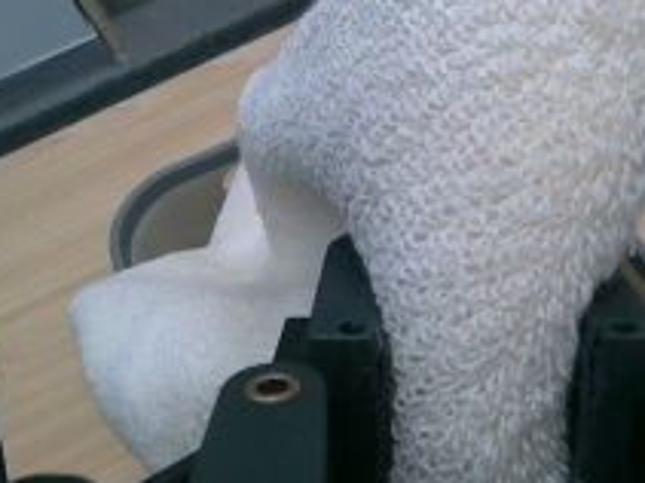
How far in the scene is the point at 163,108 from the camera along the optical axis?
48.7 centimetres

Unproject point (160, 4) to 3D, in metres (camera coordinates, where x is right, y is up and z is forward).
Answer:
(-0.368, 0.545, 1.571)

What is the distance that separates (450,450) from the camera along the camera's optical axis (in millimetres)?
79

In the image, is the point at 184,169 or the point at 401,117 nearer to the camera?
the point at 401,117

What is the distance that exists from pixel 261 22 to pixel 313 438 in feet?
4.87

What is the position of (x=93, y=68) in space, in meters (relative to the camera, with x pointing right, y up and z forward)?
(-0.489, 0.372, 1.483)

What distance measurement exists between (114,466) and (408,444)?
30.8 cm

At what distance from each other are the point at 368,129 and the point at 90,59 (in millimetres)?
1542

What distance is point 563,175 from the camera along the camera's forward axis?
7.7cm

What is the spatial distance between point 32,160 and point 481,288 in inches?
18.62

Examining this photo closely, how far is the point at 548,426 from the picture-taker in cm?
8.0

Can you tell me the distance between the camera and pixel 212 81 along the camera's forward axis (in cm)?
49.0

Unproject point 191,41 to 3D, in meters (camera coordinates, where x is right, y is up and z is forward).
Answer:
(-0.281, 0.434, 1.475)

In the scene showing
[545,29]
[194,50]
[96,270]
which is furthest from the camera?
[194,50]

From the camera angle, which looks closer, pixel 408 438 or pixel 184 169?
pixel 408 438

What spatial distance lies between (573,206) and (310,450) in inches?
1.66

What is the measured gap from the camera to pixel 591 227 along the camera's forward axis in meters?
0.08

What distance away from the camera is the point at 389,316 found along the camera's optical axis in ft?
0.27

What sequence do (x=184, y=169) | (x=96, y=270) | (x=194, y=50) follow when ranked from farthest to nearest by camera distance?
(x=194, y=50) > (x=96, y=270) > (x=184, y=169)

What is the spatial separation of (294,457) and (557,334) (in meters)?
0.04

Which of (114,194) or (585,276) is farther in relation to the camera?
(114,194)

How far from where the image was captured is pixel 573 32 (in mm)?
74

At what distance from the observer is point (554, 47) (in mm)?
75
